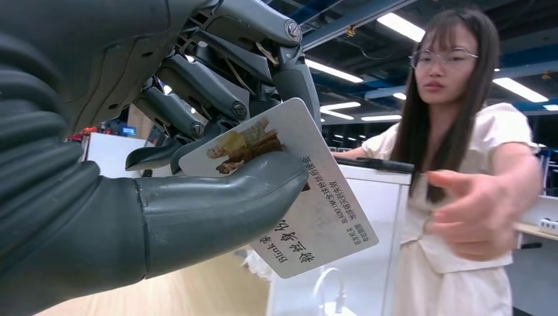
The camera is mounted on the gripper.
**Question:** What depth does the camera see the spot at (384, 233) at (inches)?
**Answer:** Around 15.7 inches.

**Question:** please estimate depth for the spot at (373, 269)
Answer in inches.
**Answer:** Around 15.6 inches.

